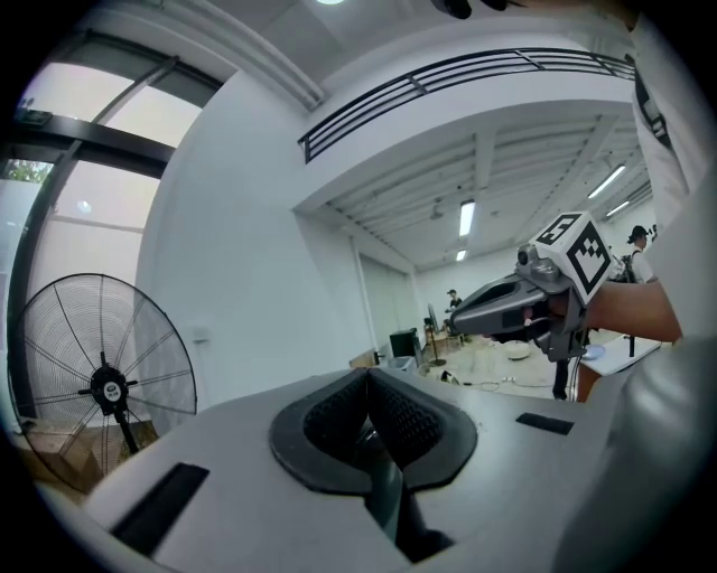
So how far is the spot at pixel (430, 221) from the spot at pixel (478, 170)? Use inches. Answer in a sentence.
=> The distance separating the spot at pixel (430, 221) and the spot at pixel (478, 170) is roughly 55 inches.
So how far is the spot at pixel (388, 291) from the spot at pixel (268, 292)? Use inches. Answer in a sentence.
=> The distance separating the spot at pixel (388, 291) and the spot at pixel (268, 292) is roughly 111 inches.
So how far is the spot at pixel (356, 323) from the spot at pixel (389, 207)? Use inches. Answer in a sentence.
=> The distance separating the spot at pixel (356, 323) and the spot at pixel (389, 207) is roughly 69 inches.
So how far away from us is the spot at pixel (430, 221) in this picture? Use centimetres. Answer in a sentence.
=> The spot at pixel (430, 221) sits 291 centimetres from the camera.
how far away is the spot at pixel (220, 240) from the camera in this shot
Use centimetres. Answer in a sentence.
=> The range from the camera to the spot at pixel (220, 240) is 95 centimetres.
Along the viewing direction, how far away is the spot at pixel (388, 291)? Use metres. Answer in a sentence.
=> The distance between the lens and the spot at pixel (388, 291) is 3.72 metres.
